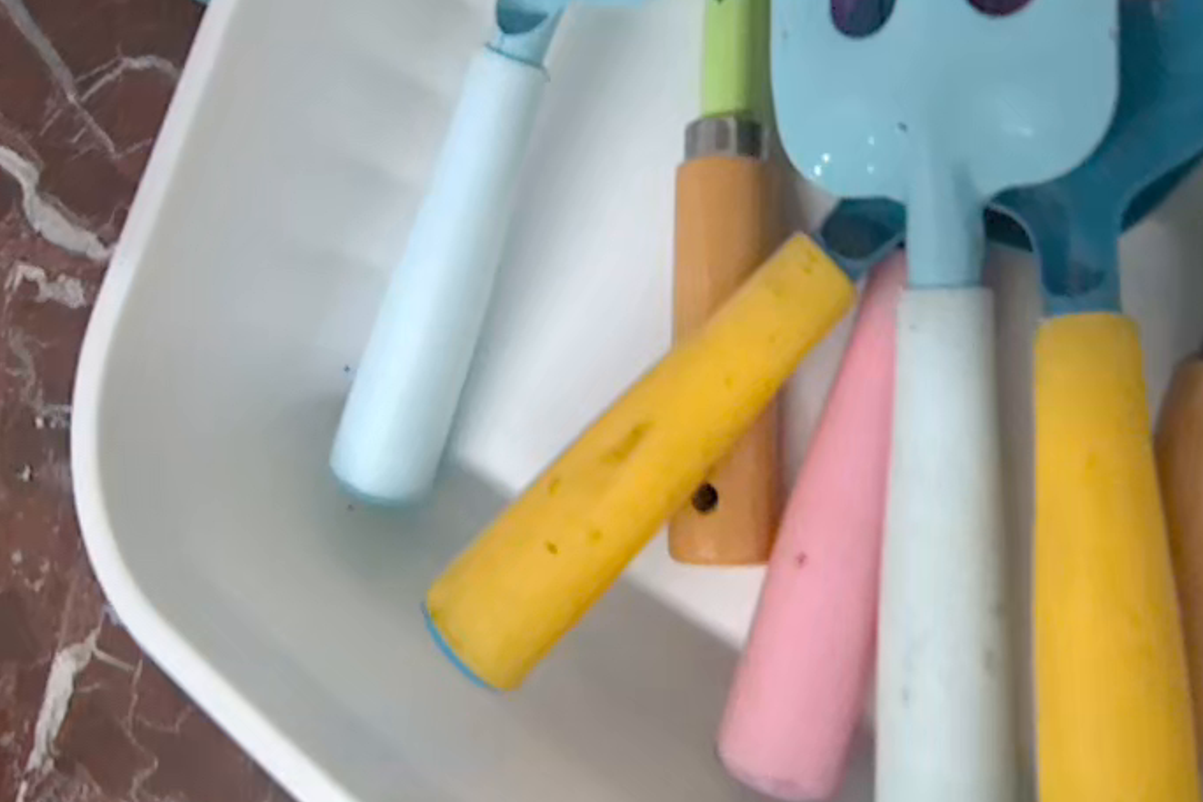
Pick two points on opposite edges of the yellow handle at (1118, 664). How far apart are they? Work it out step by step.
Physical size: about 2.2 cm
Endpoints: (1036, 675), (1184, 656)
Apparent size = sqrt((1184 - 1036)^2 + (675 - 656)^2) = 149 px
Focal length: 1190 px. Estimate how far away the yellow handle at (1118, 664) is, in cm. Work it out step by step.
Depth = focal length * physical size / apparent size = 1190 * 2.2 / 149 = 17.6 cm
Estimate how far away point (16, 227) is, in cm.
37.8
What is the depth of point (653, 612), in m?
0.26
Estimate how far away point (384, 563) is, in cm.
28.1
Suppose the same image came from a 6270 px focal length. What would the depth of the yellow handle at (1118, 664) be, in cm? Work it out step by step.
Depth = focal length * physical size / apparent size = 6270 * 2.2 / 149 = 92.6 cm
